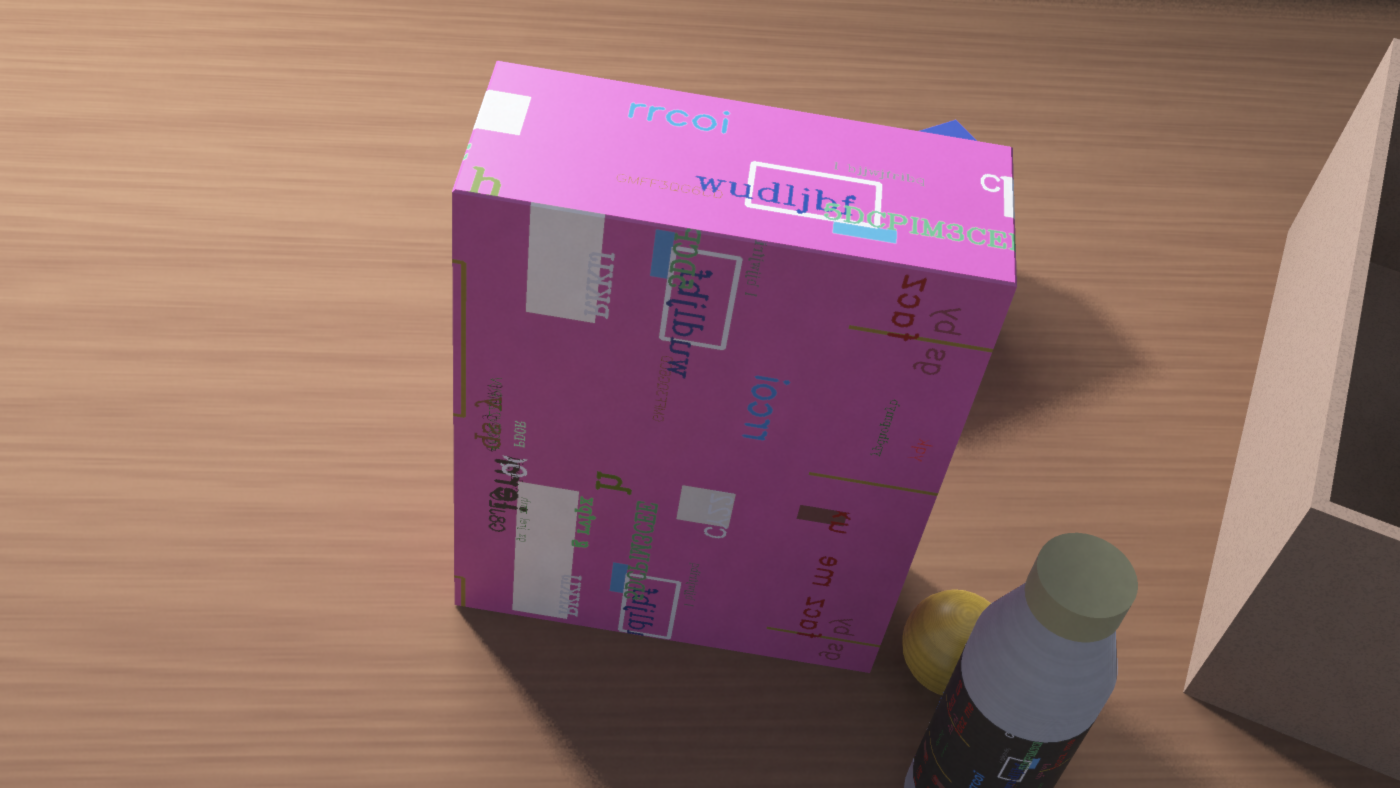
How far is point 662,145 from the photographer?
1.479 ft

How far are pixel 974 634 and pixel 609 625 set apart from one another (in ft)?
0.514

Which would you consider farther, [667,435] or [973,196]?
[667,435]

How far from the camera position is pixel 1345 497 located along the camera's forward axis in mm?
669

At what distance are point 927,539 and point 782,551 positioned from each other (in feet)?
0.383

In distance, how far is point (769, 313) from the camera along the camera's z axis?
44.9 centimetres

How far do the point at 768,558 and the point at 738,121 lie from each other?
0.159 m

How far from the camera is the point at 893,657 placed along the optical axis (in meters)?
0.592

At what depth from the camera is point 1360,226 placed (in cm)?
60.7

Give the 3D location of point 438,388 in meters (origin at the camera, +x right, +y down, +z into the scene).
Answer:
(-0.111, -0.002, 0.654)

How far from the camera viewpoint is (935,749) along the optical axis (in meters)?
0.517

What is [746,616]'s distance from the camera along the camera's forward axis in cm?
56.6

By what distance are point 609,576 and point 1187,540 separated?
0.254 m

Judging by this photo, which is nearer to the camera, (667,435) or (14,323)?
(667,435)

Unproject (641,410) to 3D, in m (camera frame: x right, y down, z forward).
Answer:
(-0.019, 0.005, 0.487)

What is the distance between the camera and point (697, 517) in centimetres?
52.5

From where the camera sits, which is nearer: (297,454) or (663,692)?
(663,692)
